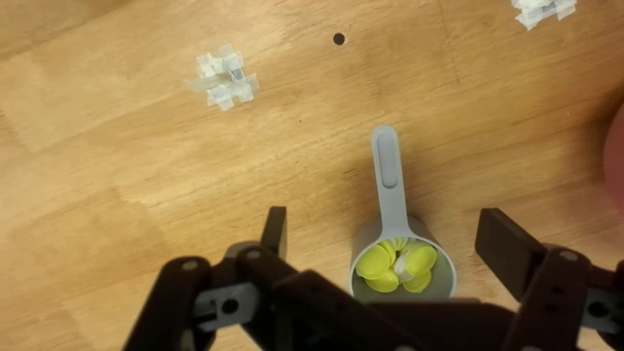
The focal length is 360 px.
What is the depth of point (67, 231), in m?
0.37
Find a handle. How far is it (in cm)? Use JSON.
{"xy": [386, 152], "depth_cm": 26.0}
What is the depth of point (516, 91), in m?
0.29
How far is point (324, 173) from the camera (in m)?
0.33
